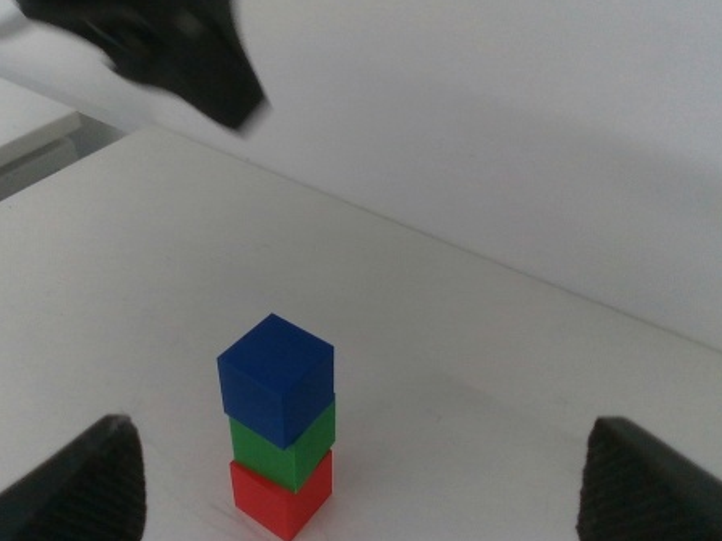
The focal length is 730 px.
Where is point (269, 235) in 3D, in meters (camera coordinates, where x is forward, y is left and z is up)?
(0.748, 0.094, 0.036)

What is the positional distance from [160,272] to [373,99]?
268 mm

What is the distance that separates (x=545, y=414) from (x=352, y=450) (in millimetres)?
158

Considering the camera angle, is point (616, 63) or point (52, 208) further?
point (52, 208)

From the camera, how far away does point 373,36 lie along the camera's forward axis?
2.216 ft

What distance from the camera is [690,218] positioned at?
0.60m

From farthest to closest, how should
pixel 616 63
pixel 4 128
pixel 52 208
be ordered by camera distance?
pixel 4 128 → pixel 52 208 → pixel 616 63

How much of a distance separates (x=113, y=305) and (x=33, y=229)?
0.514ft

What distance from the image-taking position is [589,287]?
694 mm

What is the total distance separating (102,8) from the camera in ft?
0.84

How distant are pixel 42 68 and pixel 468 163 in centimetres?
63.5

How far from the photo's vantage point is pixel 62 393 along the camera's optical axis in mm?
592

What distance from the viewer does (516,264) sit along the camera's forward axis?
0.73 meters

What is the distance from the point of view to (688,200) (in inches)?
23.46

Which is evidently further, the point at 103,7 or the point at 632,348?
the point at 632,348

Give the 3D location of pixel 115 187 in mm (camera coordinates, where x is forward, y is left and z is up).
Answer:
(807, 275, 93)

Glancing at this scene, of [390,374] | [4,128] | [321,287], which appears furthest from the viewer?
[4,128]

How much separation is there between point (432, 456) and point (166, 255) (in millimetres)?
337

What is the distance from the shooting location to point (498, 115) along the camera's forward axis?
0.65 meters

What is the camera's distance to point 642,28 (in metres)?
0.55

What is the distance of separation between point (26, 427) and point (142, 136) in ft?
1.42

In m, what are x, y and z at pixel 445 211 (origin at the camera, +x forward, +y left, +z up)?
(0.739, -0.085, 0.059)

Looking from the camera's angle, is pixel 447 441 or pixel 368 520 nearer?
pixel 368 520
